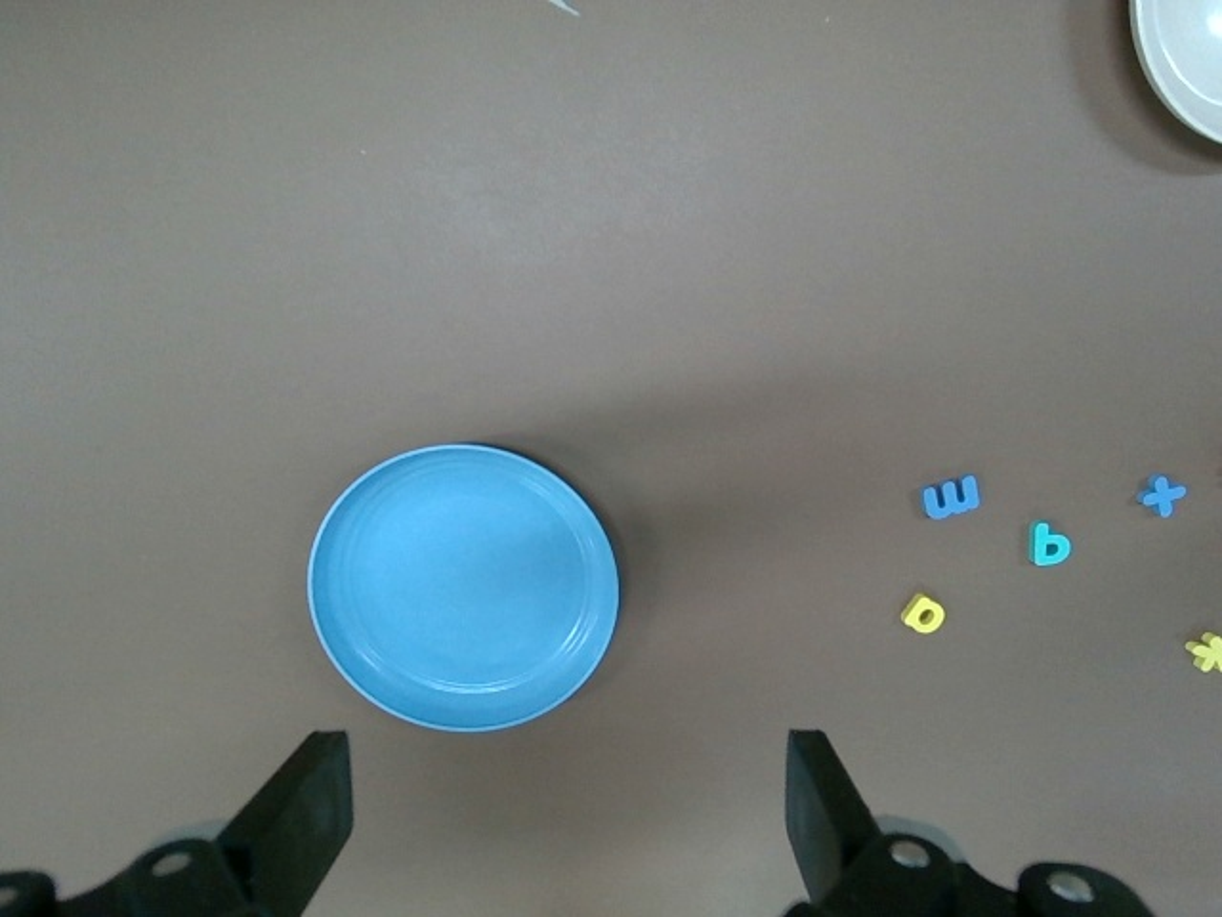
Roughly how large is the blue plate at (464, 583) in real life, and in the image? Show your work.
Physical size ~ 19.7 cm
Opposite edges: (308, 588), (617, 588)
Apparent size = 617 - 308 = 309 px
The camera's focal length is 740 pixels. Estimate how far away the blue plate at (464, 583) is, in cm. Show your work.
Distance from the camera = focal length * physical size / apparent size = 740 * 19.7 / 309 = 47.2 cm
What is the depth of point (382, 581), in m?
0.490
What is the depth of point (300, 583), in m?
0.493
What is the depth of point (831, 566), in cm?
50.8
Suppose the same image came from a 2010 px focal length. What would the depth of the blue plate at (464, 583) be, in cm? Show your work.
Distance from the camera = focal length * physical size / apparent size = 2010 * 19.7 / 309 = 128.1 cm
